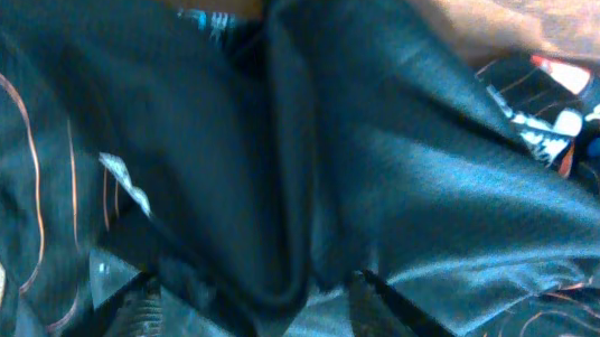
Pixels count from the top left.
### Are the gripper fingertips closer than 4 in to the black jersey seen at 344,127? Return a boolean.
True

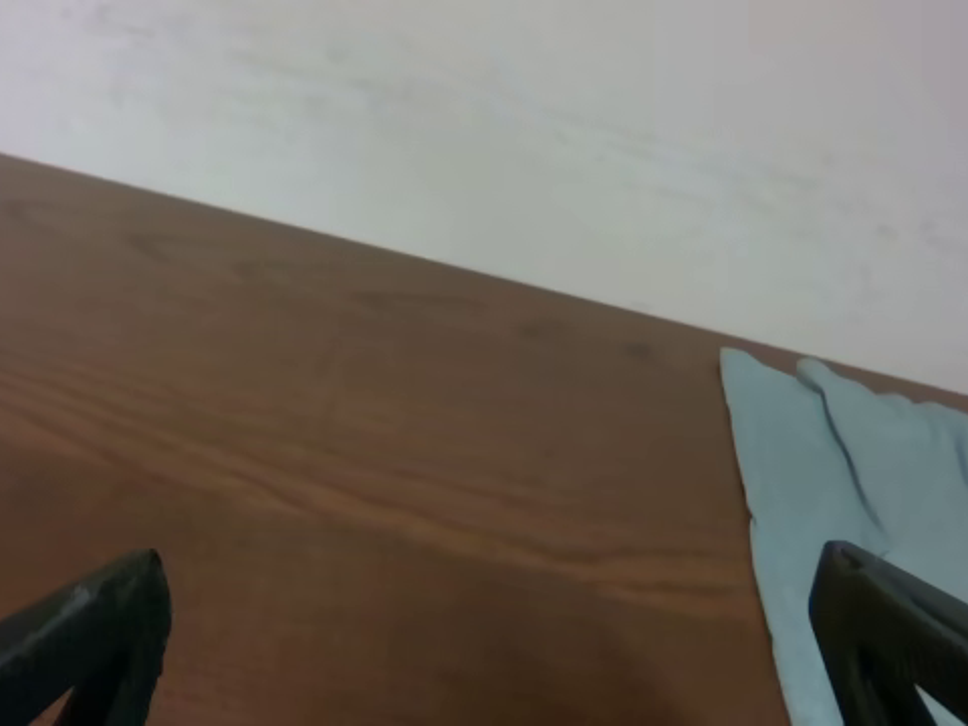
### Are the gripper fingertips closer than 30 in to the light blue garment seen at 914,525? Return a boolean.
True

